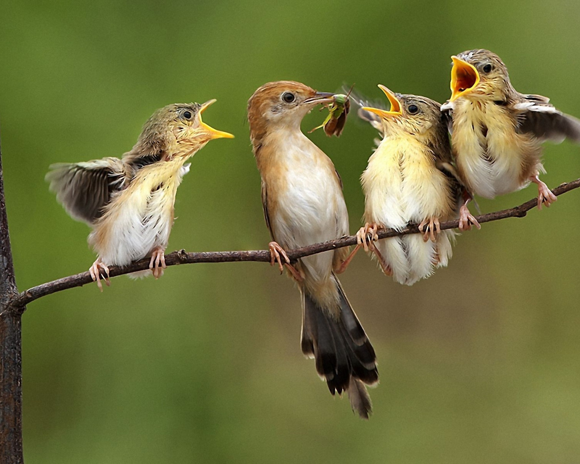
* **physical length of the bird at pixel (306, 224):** 10.0 cm
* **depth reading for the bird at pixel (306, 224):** 33.3 cm
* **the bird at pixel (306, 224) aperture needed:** 2.4 cm
